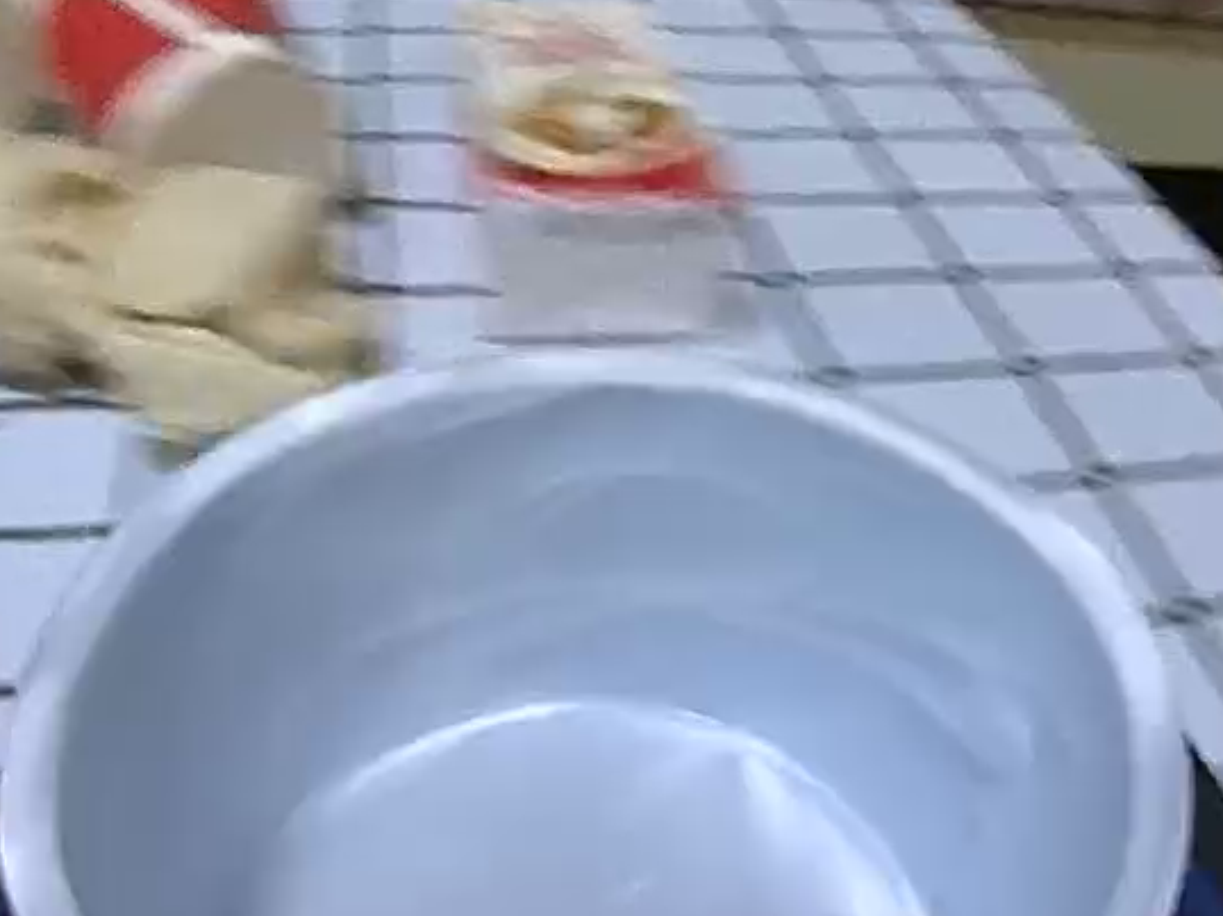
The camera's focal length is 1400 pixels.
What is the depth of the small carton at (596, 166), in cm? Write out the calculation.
Actual size: about 5.1 cm
Edges: (475, 171), (722, 161)
Apparent size = sqrt((722 - 475)^2 + (171 - 161)^2) = 247 px
Distance = focal length * actual size / apparent size = 1400 * 5.1 / 247 = 28.9 cm
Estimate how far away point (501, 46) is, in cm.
33.8
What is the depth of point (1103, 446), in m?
0.270
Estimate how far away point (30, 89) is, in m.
0.330
